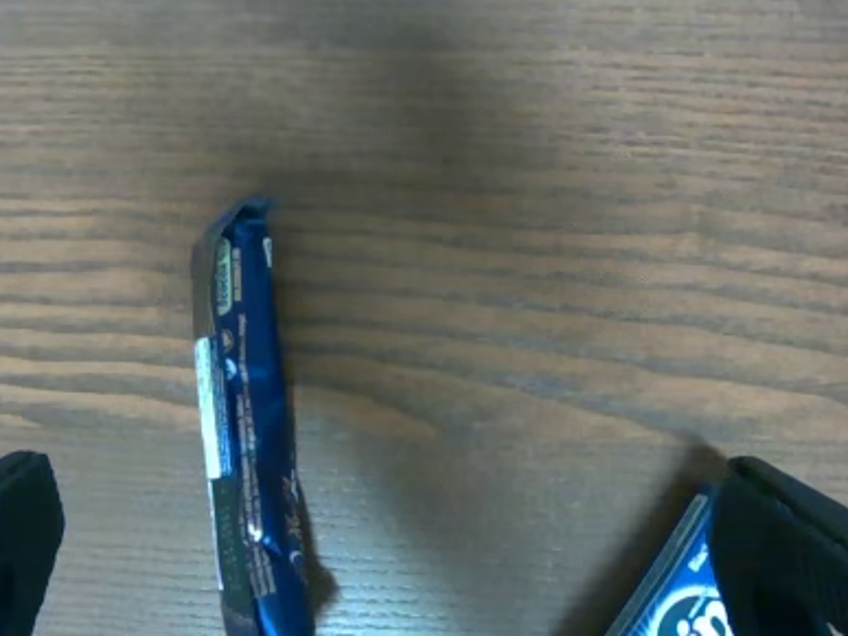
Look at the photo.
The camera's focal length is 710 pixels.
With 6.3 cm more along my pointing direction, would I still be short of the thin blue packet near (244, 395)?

yes

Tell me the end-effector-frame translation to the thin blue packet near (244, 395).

3.9 cm left; 6.3 cm down; 10.1 cm forward

